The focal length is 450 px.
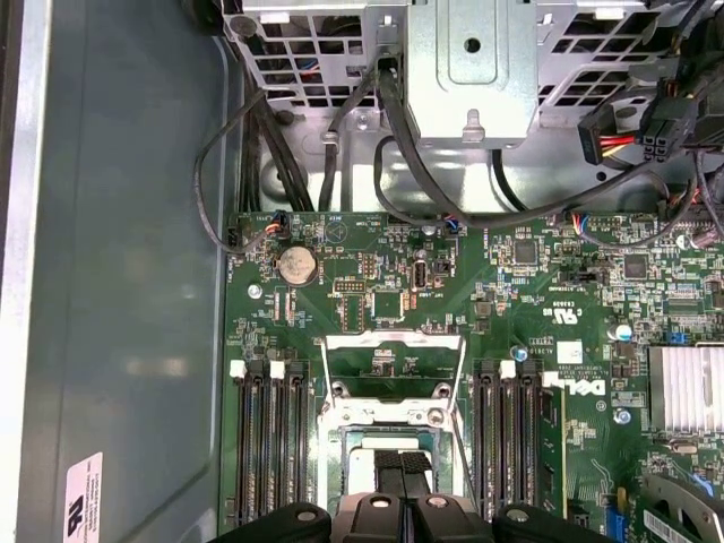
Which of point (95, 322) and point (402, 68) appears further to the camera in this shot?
point (402, 68)

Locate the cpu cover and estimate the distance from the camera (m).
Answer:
(393,337), 0.236 m

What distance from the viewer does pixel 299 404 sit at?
234 mm

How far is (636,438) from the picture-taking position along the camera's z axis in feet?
0.75

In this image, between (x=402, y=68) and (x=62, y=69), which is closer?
(x=62, y=69)

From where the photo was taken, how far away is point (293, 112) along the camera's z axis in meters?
0.26

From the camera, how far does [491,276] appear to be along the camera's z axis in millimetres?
239

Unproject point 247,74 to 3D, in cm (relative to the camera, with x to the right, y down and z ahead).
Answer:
(-6.5, -11.5, 25.0)

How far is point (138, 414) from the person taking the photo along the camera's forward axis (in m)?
0.16

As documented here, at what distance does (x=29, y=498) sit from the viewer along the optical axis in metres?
0.11

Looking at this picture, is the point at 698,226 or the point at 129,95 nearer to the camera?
the point at 129,95

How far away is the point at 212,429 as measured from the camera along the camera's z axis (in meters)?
0.23

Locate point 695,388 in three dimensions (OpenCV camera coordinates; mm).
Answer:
(164, 55, 218)

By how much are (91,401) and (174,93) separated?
127mm

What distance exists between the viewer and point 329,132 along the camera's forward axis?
0.853 ft

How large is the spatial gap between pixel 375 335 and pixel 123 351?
12.1 centimetres

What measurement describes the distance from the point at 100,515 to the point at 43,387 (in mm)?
53

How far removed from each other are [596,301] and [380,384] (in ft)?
0.40
